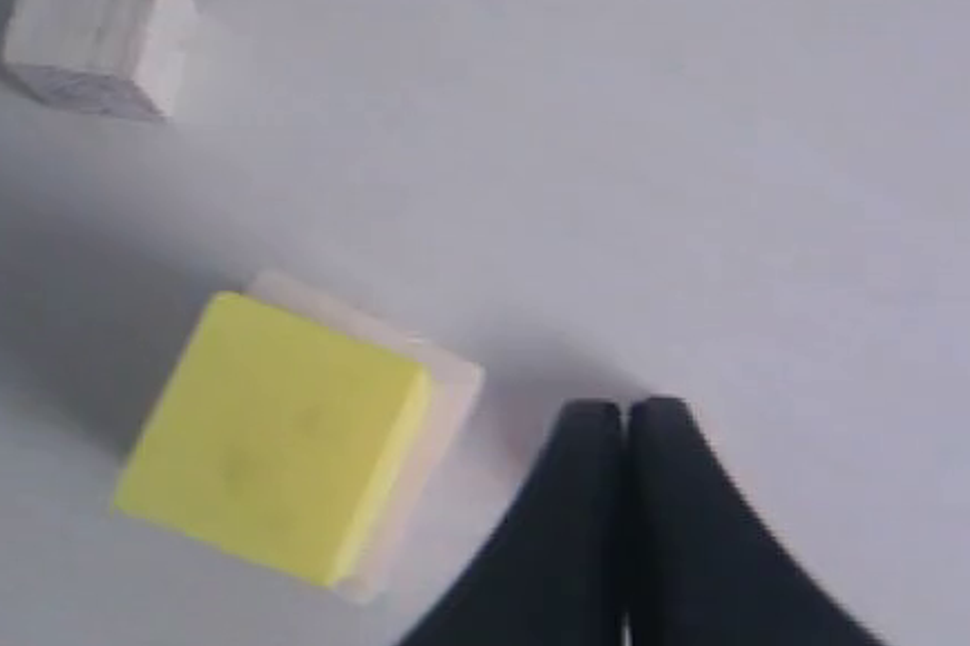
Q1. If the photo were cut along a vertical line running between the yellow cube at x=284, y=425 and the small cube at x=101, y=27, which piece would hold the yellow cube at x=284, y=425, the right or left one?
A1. right

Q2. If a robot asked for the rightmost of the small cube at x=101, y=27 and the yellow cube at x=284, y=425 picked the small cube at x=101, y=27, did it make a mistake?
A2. yes

